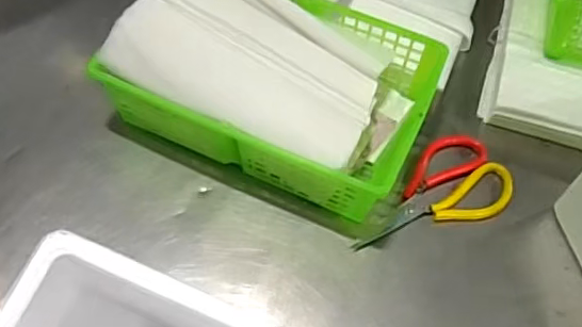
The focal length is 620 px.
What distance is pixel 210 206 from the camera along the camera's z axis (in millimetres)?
685

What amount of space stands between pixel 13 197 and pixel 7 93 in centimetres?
14.6

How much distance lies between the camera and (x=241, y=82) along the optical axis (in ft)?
2.110

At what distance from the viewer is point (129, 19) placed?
2.068 ft

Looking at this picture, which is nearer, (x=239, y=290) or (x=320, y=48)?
(x=239, y=290)

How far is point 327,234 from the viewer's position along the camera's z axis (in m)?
0.670

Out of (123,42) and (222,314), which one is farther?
(123,42)

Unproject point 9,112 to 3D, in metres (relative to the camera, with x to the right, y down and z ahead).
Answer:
(-0.336, -0.061, 0.726)

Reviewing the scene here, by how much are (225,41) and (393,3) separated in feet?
0.883

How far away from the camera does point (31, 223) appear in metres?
0.658

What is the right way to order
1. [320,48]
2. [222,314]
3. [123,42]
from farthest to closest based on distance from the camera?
[320,48], [123,42], [222,314]

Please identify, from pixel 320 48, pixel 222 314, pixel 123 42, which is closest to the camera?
pixel 222 314

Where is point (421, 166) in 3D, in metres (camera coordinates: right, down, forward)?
(0.149, 0.003, 0.707)

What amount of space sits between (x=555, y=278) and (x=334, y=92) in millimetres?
305

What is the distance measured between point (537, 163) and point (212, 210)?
15.56 inches

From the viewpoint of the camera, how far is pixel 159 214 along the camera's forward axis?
68.0 centimetres

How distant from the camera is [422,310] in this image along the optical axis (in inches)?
25.01

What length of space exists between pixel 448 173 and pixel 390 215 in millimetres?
89

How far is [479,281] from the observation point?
2.134ft

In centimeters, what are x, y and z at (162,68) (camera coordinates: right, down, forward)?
(-13.3, -9.8, 63.2)

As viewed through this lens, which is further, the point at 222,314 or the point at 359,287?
the point at 359,287

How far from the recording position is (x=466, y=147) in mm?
718

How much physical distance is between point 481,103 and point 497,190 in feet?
0.393
